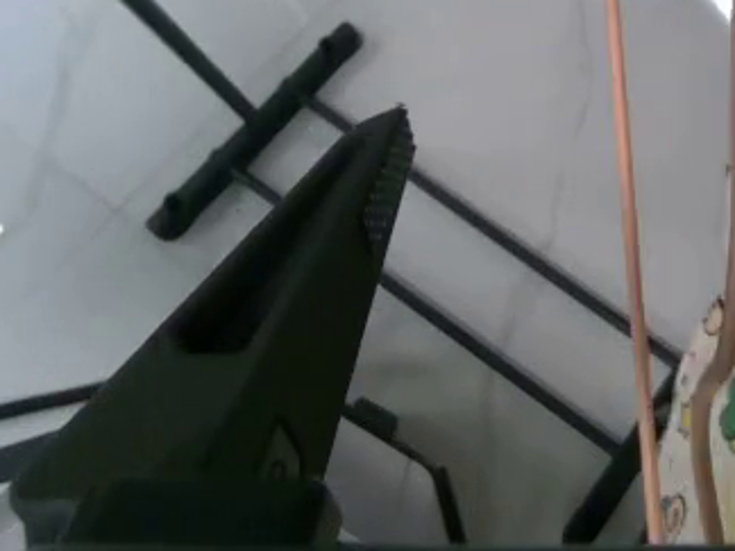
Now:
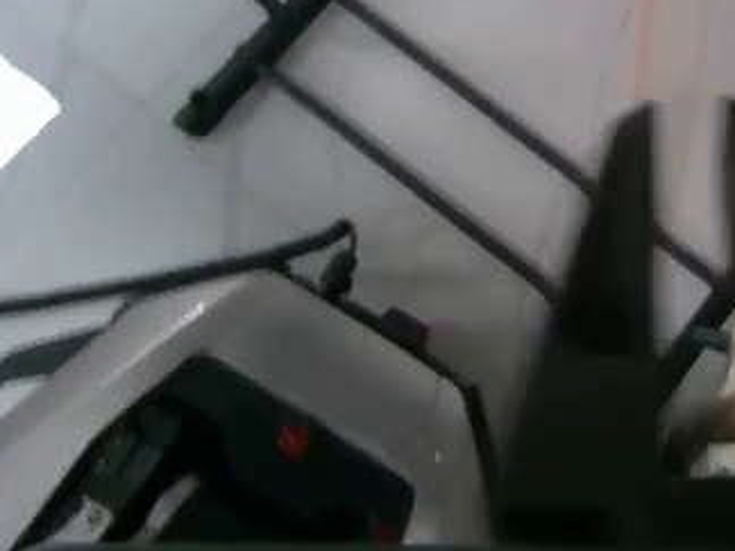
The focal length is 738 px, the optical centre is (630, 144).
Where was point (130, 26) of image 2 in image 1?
[106, 135]
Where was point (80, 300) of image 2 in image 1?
[44, 409]
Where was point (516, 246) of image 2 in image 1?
[480, 333]
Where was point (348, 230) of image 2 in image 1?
hidden
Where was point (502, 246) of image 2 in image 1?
[468, 334]
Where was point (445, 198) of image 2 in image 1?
[412, 290]
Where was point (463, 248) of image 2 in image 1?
[430, 338]
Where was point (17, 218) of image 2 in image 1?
out of view
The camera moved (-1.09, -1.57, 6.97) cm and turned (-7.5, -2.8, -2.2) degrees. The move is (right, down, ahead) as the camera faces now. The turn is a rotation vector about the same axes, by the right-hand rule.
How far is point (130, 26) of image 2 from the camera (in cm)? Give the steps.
In image 1: (106, 135)
Lens distortion: too large to triangulate
Depth by eye ≈ 101.5 cm
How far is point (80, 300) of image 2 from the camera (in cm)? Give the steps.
In image 1: (44, 409)
Lens distortion: too large to triangulate
Depth by eye ≈ 94.5 cm
